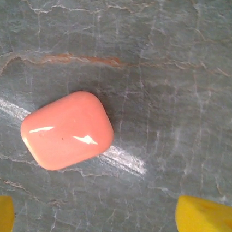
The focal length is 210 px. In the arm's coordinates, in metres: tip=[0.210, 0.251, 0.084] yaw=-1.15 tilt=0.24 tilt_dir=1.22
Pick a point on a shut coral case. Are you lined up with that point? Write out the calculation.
Shut coral case: at (67, 130)
Going straight down, the gripper lands at: (109, 147)
Gap right in the picture ≈ -0.026 m
Gap up in the picture ≈ 0.018 m
Picture right, in the arm's axes = (cos(yaw), sin(yaw)) = (cos(-1.15), sin(-1.15)) = (0.408, -0.913)
Picture up, in the arm's axes = (-sin(yaw), cos(yaw)) = (0.913, 0.408)
Move = gap right · picture right + gap up · picture up = -0.026 · (0.408, -0.913) + 0.018 · (0.913, 0.408) = (0.006, 0.031) m
Target = tip + move = (0.210, 0.251) + (0.006, 0.031) = (0.216, 0.282) m
Distance to move = √(0.006² + 0.031²) = 0.032 m
Lined up (within 0.02 m)? 0.032 ≥ 0.02, so no
